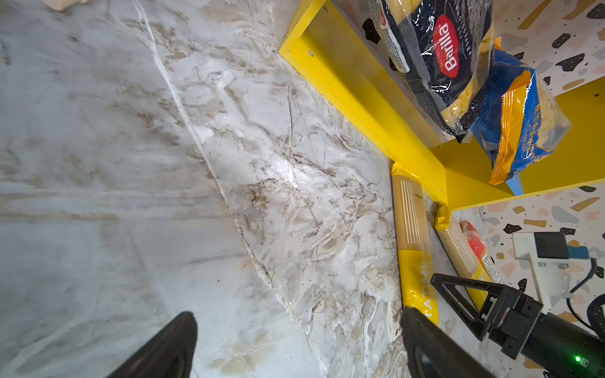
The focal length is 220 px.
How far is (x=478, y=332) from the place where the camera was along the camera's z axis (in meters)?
0.25

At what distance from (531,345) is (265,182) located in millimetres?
343

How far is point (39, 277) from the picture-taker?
0.447 feet

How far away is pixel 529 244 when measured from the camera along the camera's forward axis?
0.918 feet

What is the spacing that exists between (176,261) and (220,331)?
69 millimetres

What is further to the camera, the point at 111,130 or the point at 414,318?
the point at 111,130

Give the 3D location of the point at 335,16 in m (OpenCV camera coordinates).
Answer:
(0.062, -0.304, 0.434)

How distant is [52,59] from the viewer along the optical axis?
0.559 feet

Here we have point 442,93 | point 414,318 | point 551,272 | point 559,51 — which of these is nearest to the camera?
point 414,318

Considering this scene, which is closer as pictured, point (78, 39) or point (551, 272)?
point (78, 39)

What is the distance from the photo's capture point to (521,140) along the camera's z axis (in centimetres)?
30.8

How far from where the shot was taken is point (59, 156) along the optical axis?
157mm

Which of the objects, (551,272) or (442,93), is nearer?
(442,93)

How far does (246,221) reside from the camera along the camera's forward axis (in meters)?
0.23

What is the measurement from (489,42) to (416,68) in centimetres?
14.3

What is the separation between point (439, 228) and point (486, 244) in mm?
365

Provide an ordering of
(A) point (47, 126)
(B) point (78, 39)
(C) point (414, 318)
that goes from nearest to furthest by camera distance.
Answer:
(C) point (414, 318)
(A) point (47, 126)
(B) point (78, 39)

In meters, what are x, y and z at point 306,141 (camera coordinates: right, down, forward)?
(0.006, -0.062, 0.315)

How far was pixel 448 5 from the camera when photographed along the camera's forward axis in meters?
0.21

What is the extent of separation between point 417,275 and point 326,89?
31.4cm

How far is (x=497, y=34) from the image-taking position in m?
0.51

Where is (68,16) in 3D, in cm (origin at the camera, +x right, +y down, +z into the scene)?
(-19.0, -13.1, 18.4)

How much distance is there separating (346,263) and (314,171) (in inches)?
4.95
